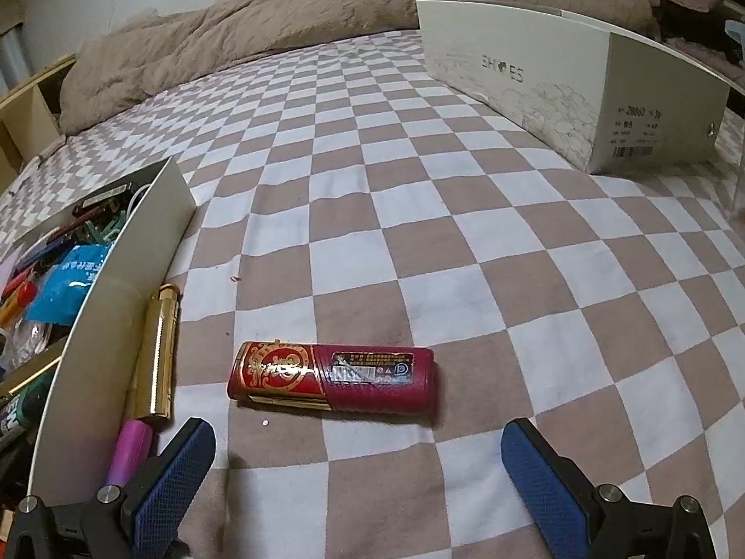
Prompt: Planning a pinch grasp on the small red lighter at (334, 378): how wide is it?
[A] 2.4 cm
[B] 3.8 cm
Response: A

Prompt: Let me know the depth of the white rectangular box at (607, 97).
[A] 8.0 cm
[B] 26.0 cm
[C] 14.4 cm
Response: C

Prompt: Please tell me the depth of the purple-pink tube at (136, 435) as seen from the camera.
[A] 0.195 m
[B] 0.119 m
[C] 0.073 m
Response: B

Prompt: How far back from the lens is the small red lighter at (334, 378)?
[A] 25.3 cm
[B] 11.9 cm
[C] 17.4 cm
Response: B

